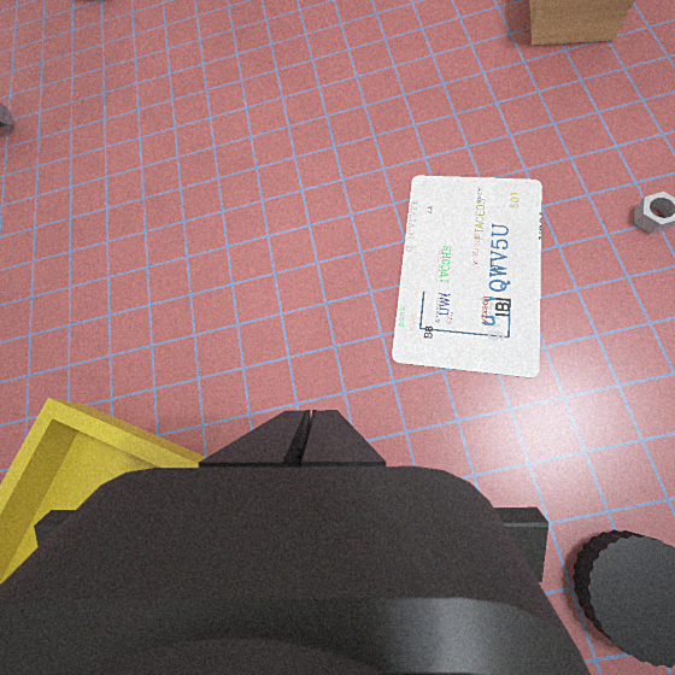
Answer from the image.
Question: Let me know the depth of the nut @ [659, 205]. (Unit: millimeters) A rough figure will do. Leave out the unit.
Answer: 159

Question: Let me know the depth of the cap @ [629, 593]. (Unit: millimeters) A rough figure will do. Leave out the unit.
Answer: 117

Question: Let me know the depth of the card @ [471, 276]. (Unit: millimeters) A rough figure will do. Leave out the unit.
Answer: 162

Question: Let me know the depth of point [258, 80]. (Unit: millimeters) A rough figure will do. Leave out the unit.
Answer: 211

Question: Let me know the depth of point [59, 253]. (Unit: millimeters) A rough figure will do. Leave out the unit.
Answer: 195

